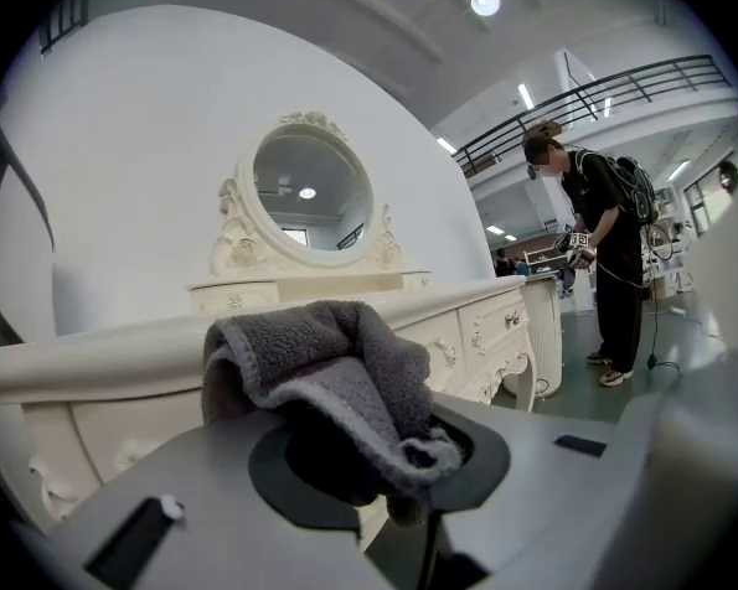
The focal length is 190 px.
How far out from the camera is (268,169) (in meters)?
0.528

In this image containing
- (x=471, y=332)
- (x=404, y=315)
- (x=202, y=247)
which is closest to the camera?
(x=404, y=315)

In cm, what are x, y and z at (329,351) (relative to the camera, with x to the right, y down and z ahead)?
(-1.7, 2.5, 7.9)

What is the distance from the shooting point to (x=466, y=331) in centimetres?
26.8

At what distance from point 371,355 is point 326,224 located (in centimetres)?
63.5

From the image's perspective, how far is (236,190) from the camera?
1.402 feet

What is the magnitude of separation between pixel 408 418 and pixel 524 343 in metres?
0.517

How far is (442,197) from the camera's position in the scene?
1167mm

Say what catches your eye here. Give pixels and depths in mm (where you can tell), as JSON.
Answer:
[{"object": "cloth", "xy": [340, 374], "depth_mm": 74}, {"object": "oval mirror", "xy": [308, 190]}]

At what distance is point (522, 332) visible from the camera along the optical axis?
40.2 centimetres

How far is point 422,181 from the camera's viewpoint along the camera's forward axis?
104.0 centimetres

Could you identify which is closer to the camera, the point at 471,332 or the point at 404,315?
the point at 404,315

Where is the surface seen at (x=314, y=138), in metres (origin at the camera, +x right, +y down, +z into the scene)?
(-0.235, -0.670, 0.654)

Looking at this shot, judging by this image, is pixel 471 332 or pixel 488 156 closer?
pixel 471 332

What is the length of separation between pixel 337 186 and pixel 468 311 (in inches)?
26.93

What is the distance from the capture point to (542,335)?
81.6cm

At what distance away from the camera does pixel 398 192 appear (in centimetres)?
85.3

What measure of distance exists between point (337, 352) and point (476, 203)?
179.54 inches
